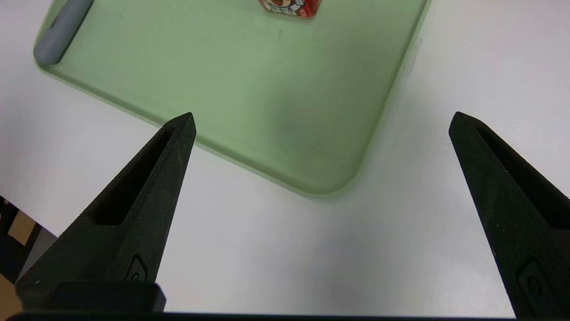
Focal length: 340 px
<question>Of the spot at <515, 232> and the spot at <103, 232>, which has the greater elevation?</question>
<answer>The spot at <103, 232></answer>
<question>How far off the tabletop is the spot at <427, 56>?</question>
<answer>About 0.0 centimetres</answer>
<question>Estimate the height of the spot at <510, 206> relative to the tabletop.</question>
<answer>About 15.7 centimetres</answer>
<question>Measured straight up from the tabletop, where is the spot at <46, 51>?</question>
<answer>About 1.6 centimetres</answer>
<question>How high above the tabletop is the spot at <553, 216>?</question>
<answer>About 15.9 centimetres</answer>
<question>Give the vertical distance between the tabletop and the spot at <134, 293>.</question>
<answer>About 20.2 centimetres</answer>
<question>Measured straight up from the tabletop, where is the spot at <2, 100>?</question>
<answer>About 0.0 centimetres</answer>
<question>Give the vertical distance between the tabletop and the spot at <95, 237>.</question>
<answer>About 19.6 centimetres</answer>
